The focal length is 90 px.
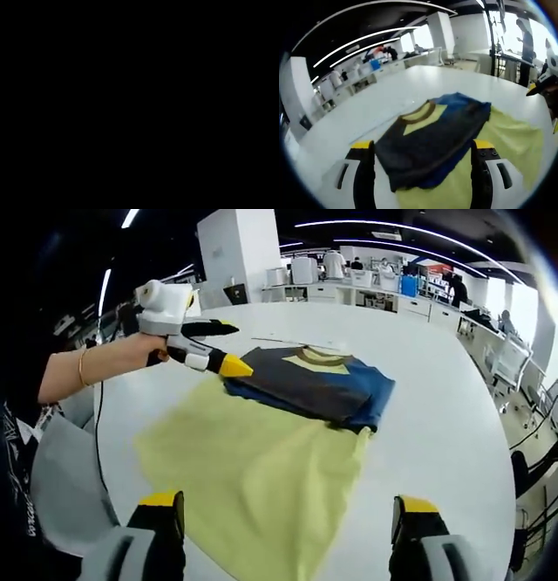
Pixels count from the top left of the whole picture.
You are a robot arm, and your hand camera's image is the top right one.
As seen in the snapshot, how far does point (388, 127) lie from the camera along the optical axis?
0.263m

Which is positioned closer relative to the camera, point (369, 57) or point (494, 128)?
point (494, 128)

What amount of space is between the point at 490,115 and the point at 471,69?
3.308 metres

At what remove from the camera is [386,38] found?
4862 millimetres

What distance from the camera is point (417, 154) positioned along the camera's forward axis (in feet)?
0.557

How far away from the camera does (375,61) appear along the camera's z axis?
184.3 cm

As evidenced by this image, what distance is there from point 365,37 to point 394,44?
242.8cm

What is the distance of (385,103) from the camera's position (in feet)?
1.278

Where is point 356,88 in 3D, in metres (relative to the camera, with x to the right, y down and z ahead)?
(-2.928, -0.660, 3.345)

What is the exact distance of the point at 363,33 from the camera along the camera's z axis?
2794 mm

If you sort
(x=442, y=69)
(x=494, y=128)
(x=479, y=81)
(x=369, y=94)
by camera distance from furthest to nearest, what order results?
(x=442, y=69), (x=369, y=94), (x=479, y=81), (x=494, y=128)

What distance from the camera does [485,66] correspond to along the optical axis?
58.29 inches

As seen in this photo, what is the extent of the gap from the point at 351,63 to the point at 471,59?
7038 mm

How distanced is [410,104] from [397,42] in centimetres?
665.4

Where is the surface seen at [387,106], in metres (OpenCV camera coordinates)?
(-0.141, 0.016, 0.364)

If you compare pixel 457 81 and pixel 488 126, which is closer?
pixel 488 126

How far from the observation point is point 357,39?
288.7 cm
